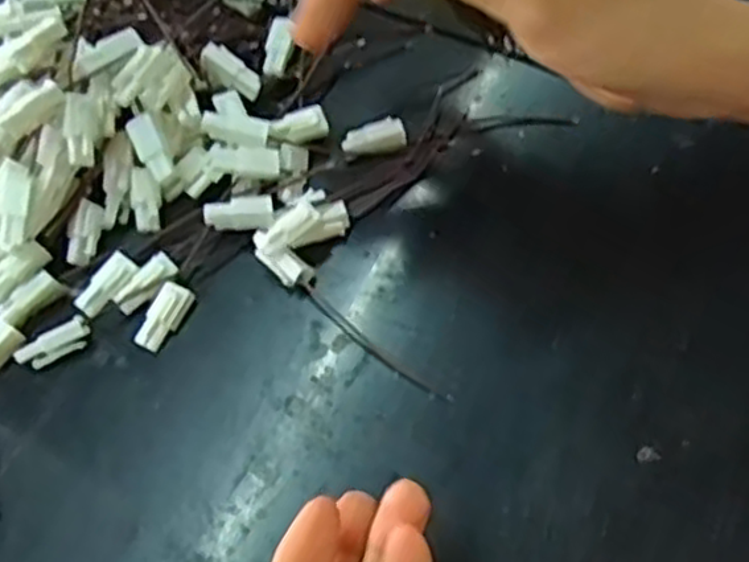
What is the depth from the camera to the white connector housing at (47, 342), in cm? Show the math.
Edge pixels: (17, 363), (89, 324)
Physical span across the line of sight ≈ 2.9 cm
Span in pixels = √((89 - 17)² + (363 - 324)²) = 82 px
Focal length ≈ 850 px
Distance = focal length × physical span / span in pixels = 850 × 2.9 / 82 = 30.1 cm
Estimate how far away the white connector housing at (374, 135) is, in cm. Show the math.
Edge pixels: (342, 151), (405, 129)
Physical span across the line of sight ≈ 2.7 cm
Span in pixels = √((405 - 342)² + (151 - 129)²) = 67 px
Distance = focal length × physical span / span in pixels = 850 × 2.7 / 67 = 34.3 cm
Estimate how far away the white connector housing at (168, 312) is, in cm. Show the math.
Edge pixels: (184, 286), (142, 349)
Physical span across the line of sight ≈ 2.7 cm
Span in pixels = √((184 - 142)² + (349 - 286)²) = 76 px
Distance = focal length × physical span / span in pixels = 850 × 2.7 / 76 = 30.2 cm
